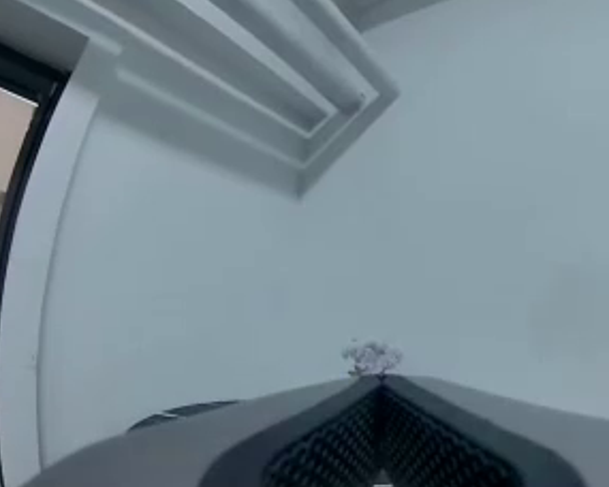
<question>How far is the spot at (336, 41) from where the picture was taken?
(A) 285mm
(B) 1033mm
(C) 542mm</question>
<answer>B</answer>
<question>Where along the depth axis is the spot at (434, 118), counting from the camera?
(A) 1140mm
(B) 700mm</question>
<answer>A</answer>
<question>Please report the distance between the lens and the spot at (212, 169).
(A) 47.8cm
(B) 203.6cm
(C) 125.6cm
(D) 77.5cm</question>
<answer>C</answer>
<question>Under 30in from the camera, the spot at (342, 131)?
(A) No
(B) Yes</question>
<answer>A</answer>
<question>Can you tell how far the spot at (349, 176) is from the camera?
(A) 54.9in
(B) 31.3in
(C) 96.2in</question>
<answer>A</answer>
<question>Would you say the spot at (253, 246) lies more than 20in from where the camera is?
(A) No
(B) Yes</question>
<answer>B</answer>
